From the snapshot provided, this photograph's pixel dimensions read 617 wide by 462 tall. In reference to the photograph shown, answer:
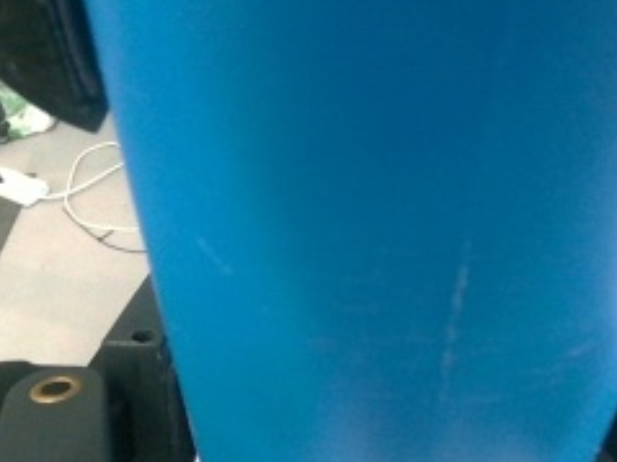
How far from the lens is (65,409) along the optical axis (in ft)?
0.219

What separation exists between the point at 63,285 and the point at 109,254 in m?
0.190

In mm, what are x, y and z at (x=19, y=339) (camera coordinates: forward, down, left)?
(1629, 322, 856)

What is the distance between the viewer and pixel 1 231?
2146 millimetres

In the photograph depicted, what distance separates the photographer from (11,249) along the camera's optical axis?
2036 mm

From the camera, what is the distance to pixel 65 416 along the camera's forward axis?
0.065 meters

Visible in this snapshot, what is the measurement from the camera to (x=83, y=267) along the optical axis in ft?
6.195

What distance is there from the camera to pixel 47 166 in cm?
266.0

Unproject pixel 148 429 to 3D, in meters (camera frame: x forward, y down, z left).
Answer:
(0.076, 0.028, 0.022)

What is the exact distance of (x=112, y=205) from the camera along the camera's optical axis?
2265 millimetres

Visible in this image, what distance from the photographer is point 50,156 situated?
274.5 cm

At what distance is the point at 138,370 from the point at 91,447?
0.67 inches

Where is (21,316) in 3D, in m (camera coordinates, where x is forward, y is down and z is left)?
(1.715, 0.266, 0.891)

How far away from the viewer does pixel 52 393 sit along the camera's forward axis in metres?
0.071
